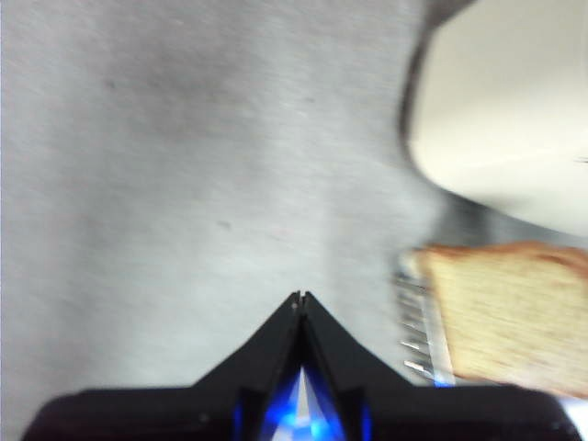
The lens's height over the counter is 30.5cm.
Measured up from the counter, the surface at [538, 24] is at 13.7cm.
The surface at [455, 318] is 1.8cm above the counter.
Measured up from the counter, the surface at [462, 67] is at 7.4cm.
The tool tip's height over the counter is 17.9cm.
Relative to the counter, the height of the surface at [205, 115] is 0.0cm.
